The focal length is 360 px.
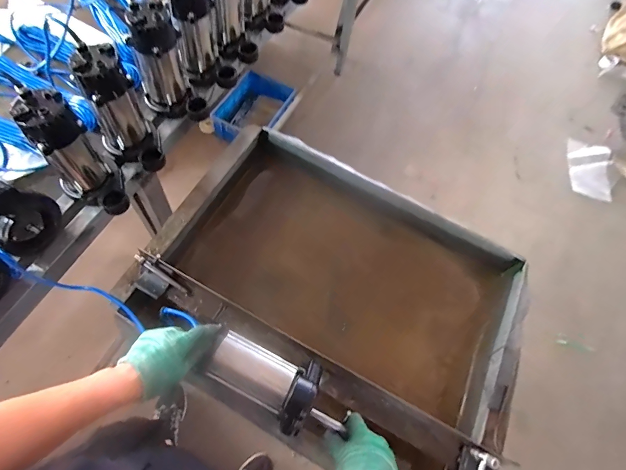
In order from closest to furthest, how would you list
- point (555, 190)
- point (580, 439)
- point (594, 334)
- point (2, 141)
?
1. point (2, 141)
2. point (580, 439)
3. point (594, 334)
4. point (555, 190)

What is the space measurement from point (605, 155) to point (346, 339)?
7.049ft

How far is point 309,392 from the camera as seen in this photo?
0.513 meters

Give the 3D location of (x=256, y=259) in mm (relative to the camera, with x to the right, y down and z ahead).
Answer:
(-169, 70, 1032)

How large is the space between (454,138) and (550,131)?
0.515 metres

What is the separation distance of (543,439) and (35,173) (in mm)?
1966

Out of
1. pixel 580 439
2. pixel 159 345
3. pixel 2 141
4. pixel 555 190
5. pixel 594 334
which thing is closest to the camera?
pixel 159 345

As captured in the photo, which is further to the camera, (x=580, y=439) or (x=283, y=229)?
(x=580, y=439)

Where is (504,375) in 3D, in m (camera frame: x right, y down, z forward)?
(0.366, 0.273, 0.748)

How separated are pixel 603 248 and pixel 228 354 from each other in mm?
2106

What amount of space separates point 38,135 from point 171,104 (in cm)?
35.6

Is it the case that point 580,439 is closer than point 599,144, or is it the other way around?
point 580,439

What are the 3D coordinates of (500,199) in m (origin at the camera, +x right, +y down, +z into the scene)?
(1.030, -0.200, 2.153)

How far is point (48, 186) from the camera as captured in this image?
755 millimetres

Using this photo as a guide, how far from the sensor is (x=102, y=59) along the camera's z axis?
0.625m

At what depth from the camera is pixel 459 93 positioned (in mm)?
2410

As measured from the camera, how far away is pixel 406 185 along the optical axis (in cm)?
183.2

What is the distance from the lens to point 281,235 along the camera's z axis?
1.027m

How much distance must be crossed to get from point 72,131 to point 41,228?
0.239m

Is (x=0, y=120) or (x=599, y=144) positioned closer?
(x=0, y=120)

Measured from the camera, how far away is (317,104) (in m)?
2.173

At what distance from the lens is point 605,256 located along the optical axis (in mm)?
1940

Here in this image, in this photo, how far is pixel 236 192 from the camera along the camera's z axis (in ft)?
3.206
